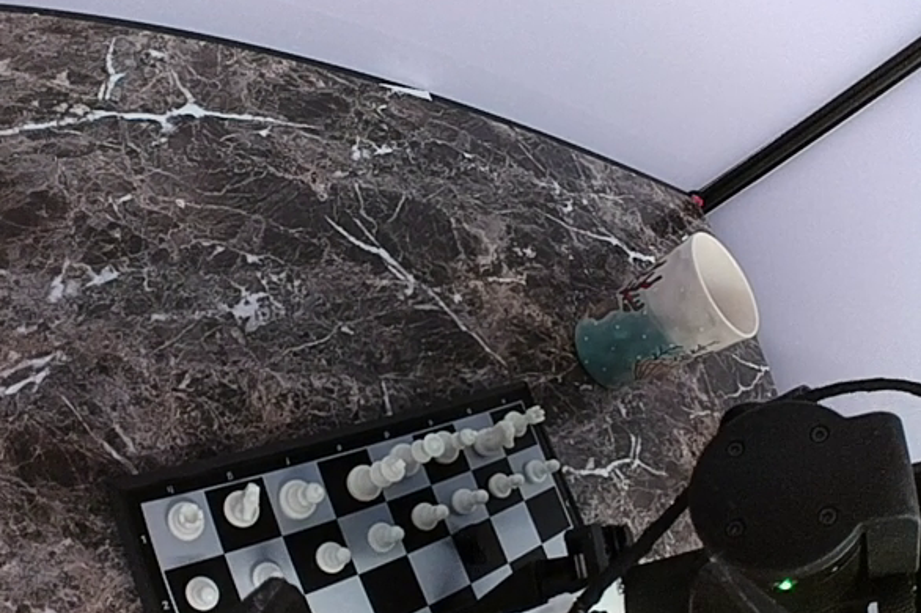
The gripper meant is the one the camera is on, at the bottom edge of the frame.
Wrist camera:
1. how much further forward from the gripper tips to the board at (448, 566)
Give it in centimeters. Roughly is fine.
roughly 14 cm
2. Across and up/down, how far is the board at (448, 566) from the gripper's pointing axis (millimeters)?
27 mm left; 157 mm down
